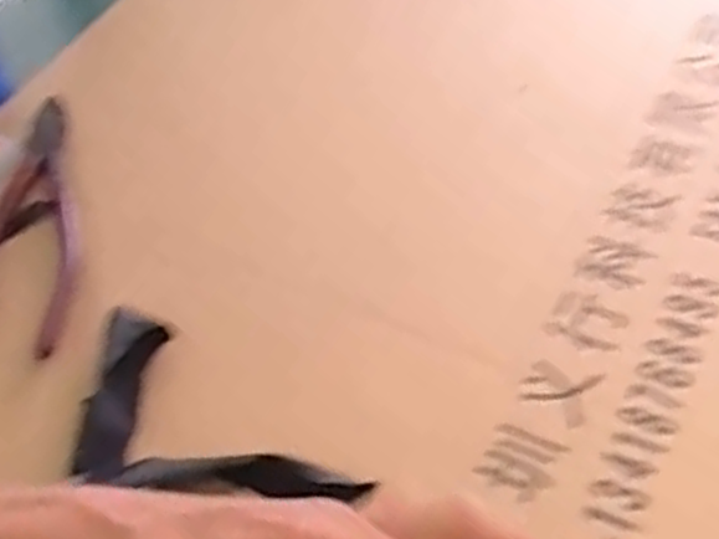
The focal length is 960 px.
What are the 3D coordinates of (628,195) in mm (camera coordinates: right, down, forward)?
(128, -35, 465)

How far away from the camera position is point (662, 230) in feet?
1.478

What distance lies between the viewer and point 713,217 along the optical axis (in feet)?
1.497

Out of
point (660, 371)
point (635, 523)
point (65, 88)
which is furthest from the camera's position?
point (65, 88)

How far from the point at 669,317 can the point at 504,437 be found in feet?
0.313

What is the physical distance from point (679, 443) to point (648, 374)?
33 millimetres

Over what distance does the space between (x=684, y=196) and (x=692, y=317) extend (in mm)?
72

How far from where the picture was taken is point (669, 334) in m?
0.412

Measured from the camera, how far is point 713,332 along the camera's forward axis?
0.414 metres

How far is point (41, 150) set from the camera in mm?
496

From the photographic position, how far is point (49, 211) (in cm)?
47.6

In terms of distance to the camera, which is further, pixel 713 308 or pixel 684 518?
pixel 713 308

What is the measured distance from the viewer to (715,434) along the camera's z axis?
38.2cm

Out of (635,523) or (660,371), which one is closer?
(635,523)

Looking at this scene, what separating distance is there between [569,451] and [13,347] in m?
0.239

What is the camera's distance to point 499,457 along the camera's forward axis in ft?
1.233

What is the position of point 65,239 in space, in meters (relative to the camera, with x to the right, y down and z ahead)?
(-0.141, -0.015, 0.457)

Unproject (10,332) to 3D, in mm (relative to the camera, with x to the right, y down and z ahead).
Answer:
(-155, 28, 422)

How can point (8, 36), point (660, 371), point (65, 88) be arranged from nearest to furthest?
point (660, 371)
point (65, 88)
point (8, 36)

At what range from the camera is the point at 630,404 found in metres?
0.390

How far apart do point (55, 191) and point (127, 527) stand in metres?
0.284

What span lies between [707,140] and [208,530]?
1.149ft

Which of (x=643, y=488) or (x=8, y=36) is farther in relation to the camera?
(x=8, y=36)
